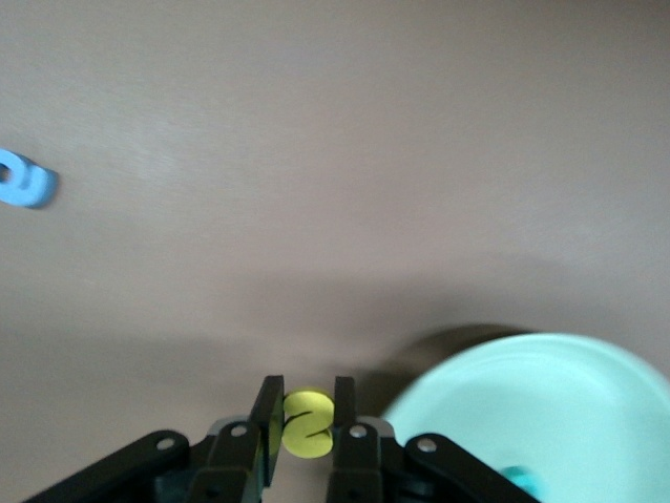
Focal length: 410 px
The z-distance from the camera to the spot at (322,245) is 221 mm.
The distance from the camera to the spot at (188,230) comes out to 215 mm.
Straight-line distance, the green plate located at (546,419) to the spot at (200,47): 280 mm.
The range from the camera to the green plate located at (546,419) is 232 mm.
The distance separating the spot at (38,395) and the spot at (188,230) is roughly 118 mm.
